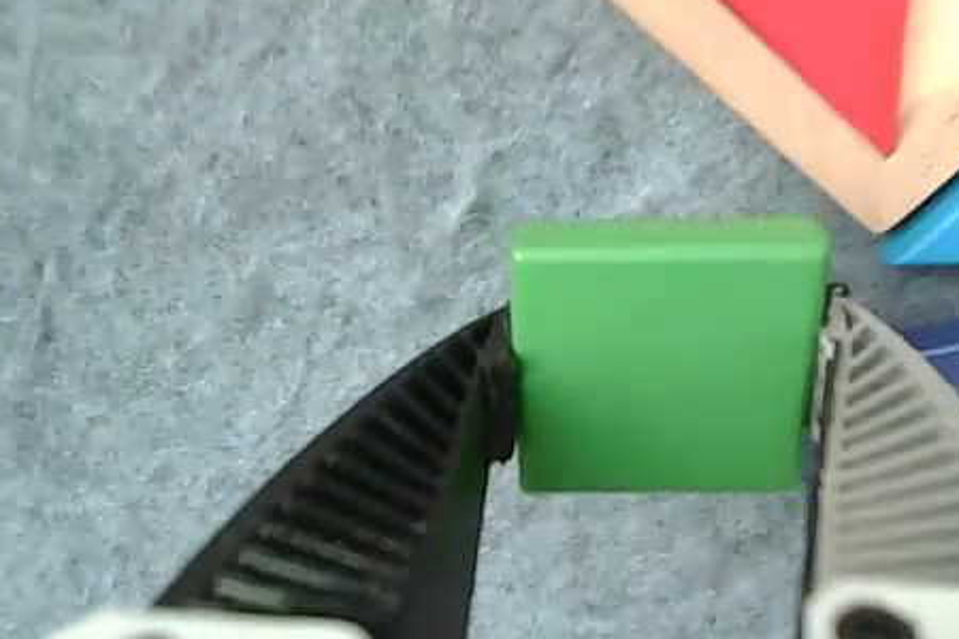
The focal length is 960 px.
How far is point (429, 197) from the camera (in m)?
0.16
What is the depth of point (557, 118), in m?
0.15
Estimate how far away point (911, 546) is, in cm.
8.3
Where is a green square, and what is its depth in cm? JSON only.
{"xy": [665, 335], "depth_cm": 11.8}
